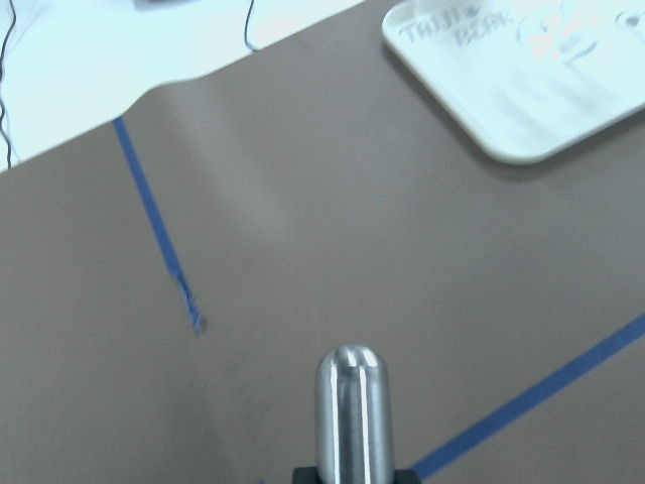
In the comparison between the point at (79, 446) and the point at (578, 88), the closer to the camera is the point at (79, 446).
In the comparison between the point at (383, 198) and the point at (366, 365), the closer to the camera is the point at (366, 365).
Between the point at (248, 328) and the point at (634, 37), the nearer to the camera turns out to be the point at (248, 328).
